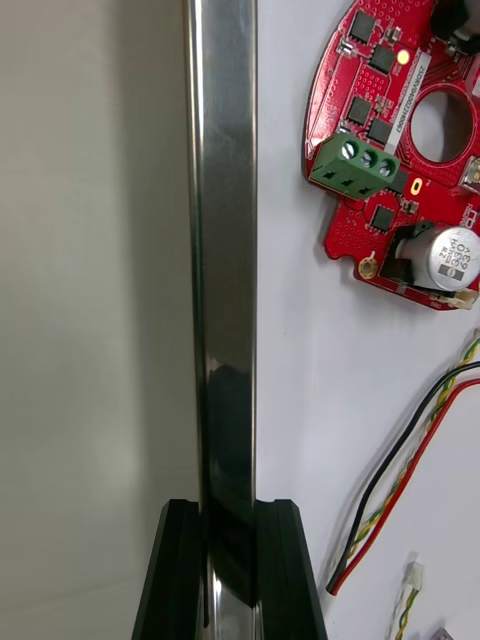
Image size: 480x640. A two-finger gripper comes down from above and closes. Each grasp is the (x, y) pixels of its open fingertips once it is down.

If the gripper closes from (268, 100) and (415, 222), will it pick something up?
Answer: No

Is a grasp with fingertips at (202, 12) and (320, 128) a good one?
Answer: No

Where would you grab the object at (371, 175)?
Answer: [[300, 118], [398, 200]]

